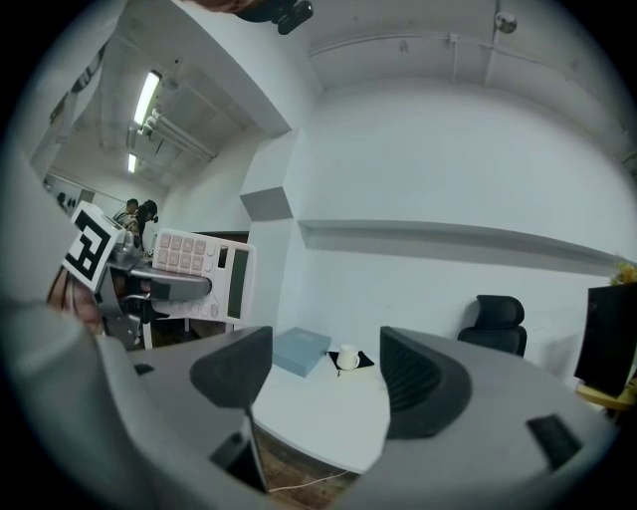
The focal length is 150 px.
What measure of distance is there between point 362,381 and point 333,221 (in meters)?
0.81

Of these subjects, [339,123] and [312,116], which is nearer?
[339,123]

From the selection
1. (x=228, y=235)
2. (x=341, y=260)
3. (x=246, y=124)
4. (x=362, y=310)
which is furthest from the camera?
(x=246, y=124)

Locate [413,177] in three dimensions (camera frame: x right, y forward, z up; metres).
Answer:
(0.507, 0.696, 0.413)

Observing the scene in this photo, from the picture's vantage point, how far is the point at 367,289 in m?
0.84

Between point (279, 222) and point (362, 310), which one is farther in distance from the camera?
point (279, 222)

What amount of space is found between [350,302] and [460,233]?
763 mm

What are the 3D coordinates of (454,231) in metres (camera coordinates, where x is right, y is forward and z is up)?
(0.735, 0.662, 0.117)

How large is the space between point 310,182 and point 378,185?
458mm

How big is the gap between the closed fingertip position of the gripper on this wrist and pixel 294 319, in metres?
0.96

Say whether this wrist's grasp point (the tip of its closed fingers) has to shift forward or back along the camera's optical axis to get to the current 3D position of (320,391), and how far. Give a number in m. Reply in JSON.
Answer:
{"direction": "forward", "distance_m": 0.309}

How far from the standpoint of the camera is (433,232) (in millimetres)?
741

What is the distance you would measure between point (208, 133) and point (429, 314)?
3.85 metres

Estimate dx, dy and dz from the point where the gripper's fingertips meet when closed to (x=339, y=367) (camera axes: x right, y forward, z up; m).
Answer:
(0.090, 0.463, -0.456)

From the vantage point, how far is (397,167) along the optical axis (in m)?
0.74

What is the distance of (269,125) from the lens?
35.33 inches

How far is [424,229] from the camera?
73.5cm

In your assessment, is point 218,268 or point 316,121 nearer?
point 218,268

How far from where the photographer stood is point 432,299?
68.6 cm

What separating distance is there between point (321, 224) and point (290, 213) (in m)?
0.22

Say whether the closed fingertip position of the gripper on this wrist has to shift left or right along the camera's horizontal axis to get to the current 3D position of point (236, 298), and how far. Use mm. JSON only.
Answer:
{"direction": "left", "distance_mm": 105}

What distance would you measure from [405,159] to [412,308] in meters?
0.86

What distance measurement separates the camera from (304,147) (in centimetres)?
95.3

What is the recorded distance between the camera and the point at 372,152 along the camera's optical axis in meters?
0.83

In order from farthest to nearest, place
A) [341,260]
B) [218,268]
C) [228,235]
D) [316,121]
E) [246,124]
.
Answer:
[246,124], [228,235], [316,121], [341,260], [218,268]

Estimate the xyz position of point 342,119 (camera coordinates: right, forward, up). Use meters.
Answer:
(0.183, 1.010, 1.132)

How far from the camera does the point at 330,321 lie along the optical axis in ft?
2.90
